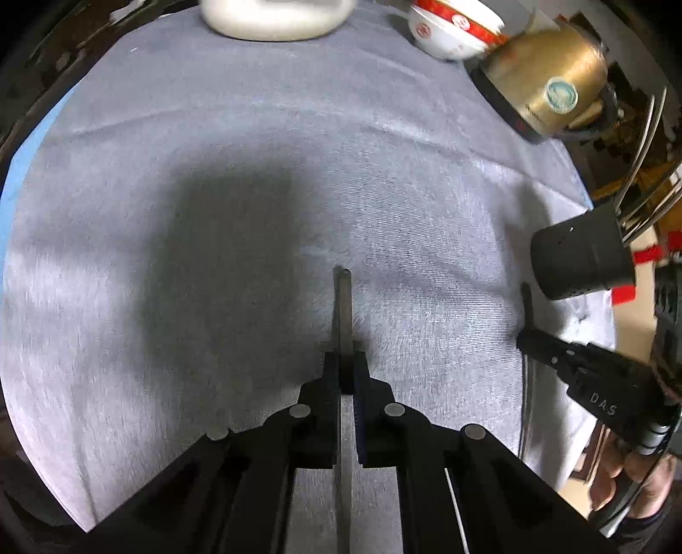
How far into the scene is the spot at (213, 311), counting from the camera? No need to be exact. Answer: around 0.12 m
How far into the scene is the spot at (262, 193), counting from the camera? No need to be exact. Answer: around 0.13 m
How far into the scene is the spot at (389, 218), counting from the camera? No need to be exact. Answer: around 0.15 m
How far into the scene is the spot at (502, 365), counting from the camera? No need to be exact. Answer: around 0.17 m
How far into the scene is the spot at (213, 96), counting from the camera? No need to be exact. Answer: around 0.13 m
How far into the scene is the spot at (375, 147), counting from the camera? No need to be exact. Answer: around 0.16 m
